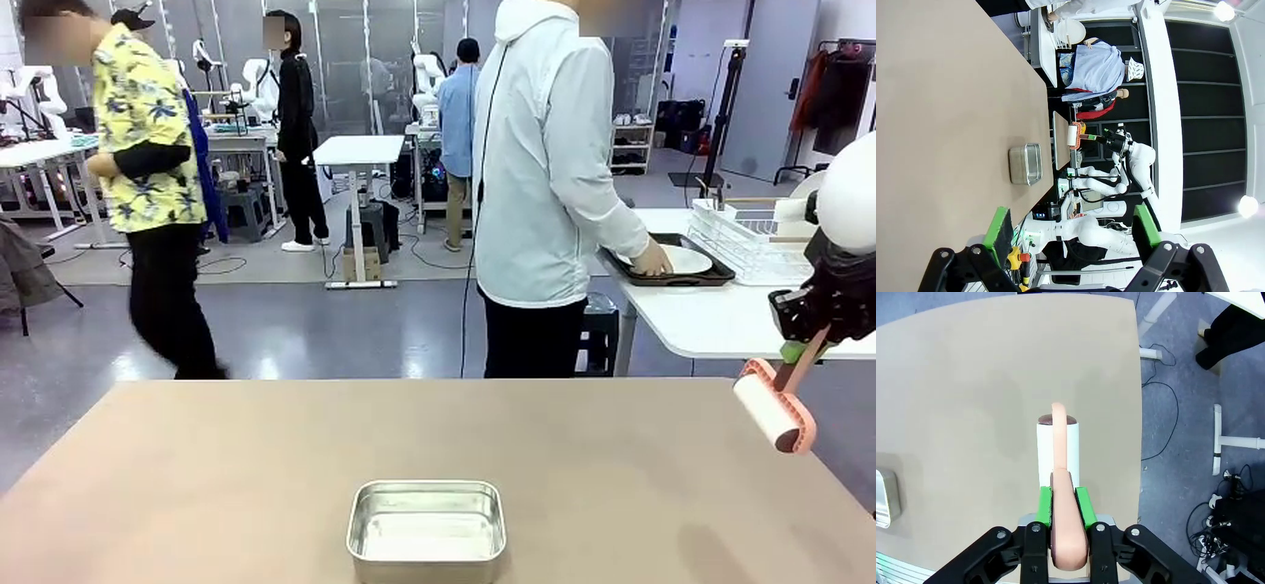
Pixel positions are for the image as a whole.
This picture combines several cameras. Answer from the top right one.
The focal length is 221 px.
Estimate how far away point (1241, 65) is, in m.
3.87
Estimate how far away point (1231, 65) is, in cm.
401.5
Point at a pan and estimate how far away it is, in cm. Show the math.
Location: (1025, 163)
Opposite edges: (1024, 144), (1027, 185)
Size in pixels = √((1027 - 1024)² + (185 - 144)²) = 41 px
True size ≈ 11.4 cm
Depth = focal length · true size / size in pixels = 221 · 11.4 / 41 = 61.4 cm
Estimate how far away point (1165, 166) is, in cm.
442.8
